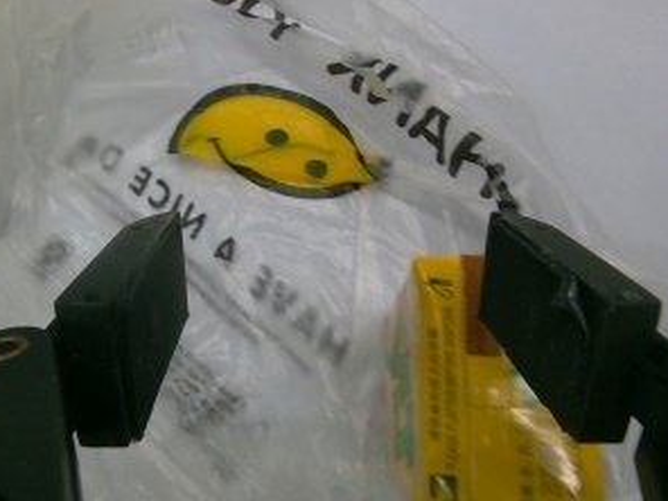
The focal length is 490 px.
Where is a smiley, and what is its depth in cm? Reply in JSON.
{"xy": [274, 156], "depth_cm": 25.0}
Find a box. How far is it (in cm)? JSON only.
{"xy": [470, 400], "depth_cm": 11.0}
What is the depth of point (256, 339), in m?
0.224
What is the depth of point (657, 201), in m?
0.224
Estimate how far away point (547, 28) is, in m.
0.258
